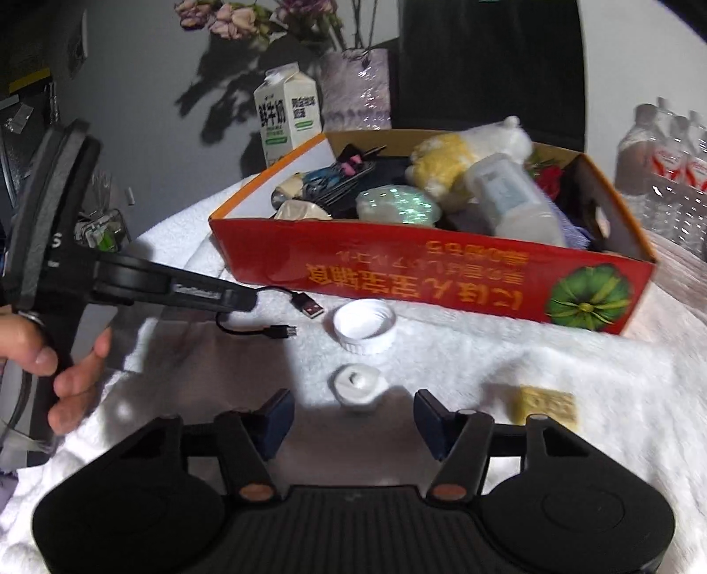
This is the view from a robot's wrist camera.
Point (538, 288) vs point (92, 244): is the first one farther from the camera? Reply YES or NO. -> NO
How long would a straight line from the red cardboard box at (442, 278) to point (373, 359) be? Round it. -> 7cm
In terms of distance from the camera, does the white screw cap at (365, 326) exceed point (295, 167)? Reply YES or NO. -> NO
